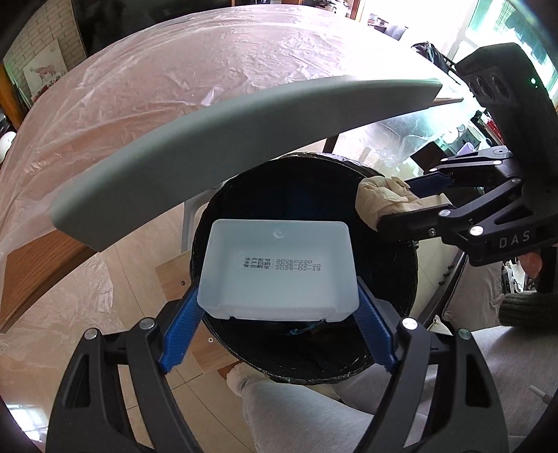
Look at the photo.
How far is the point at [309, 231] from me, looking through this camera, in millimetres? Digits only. 113
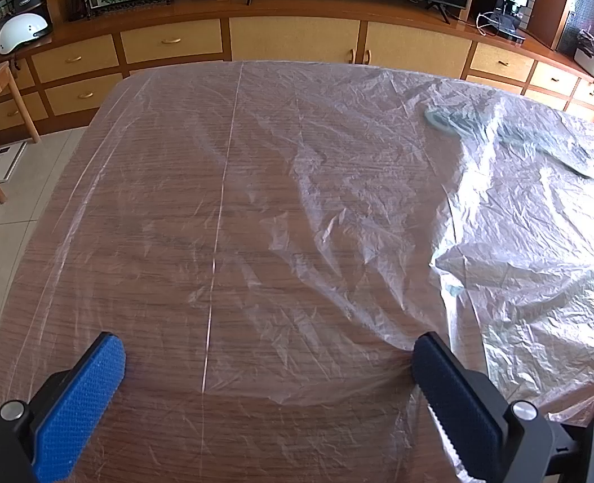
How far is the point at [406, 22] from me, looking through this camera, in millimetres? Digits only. 1225
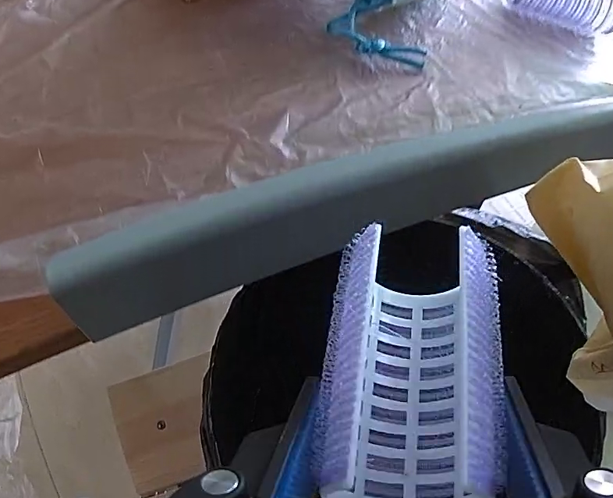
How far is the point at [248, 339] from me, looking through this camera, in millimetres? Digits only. 261
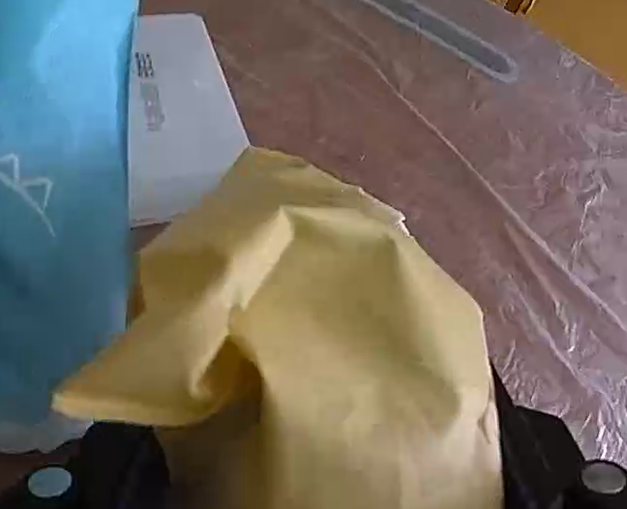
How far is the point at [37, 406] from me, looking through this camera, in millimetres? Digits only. 129
